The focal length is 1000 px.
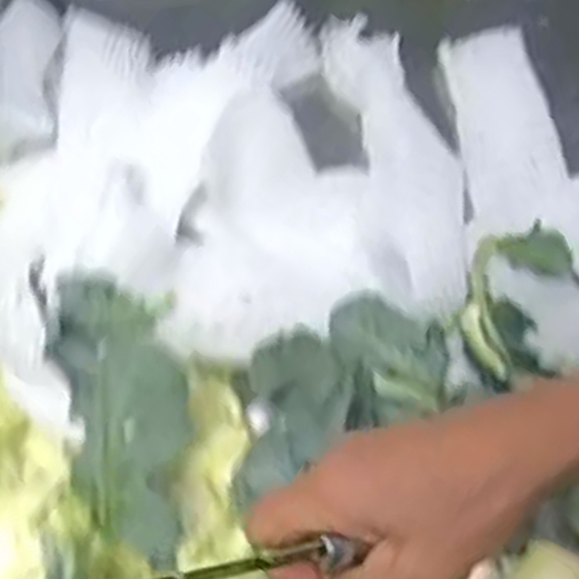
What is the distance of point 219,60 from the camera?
2.007ft

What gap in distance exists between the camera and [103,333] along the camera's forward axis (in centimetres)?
53.9

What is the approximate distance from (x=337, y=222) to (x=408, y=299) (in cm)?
7.2

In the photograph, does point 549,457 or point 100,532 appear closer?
point 549,457

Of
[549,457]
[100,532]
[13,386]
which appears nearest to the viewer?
[549,457]

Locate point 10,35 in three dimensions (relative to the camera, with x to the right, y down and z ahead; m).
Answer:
(-0.173, -0.158, 0.623)

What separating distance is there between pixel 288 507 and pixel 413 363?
0.162 meters

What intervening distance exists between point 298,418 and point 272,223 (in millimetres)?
123

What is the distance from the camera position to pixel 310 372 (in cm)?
55.4

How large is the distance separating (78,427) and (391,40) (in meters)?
0.342

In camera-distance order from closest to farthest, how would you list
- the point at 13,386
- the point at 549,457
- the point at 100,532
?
the point at 549,457
the point at 100,532
the point at 13,386

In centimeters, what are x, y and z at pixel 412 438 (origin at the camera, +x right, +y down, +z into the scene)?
(4.8, 5.7, 39.0)

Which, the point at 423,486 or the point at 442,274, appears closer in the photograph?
the point at 423,486

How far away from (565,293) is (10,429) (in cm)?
32.4

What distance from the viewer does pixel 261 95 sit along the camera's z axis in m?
0.578

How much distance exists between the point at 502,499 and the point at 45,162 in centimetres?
35.2

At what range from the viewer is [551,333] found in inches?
23.42

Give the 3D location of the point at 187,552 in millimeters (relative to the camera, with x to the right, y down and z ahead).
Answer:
(-45, 117, 468)

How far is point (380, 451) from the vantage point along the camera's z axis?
0.390 metres

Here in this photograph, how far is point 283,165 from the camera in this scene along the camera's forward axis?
23.15 inches

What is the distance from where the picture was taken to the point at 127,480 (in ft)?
1.515

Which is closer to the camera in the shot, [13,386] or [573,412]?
[573,412]

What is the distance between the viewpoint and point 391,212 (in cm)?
56.9
